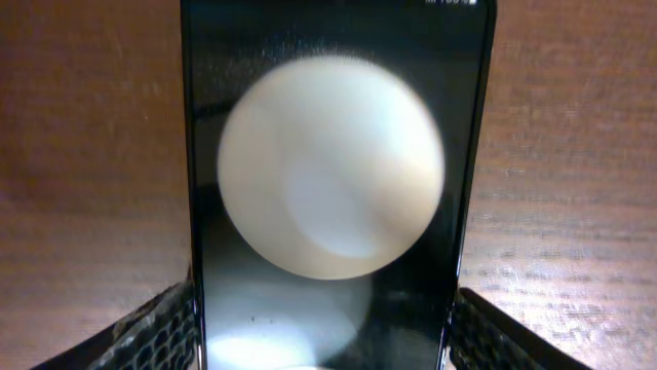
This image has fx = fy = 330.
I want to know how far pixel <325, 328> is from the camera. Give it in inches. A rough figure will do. about 4in
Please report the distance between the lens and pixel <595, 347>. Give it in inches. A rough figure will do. about 4in
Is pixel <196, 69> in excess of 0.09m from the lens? no
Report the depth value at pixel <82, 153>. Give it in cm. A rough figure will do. about 9cm
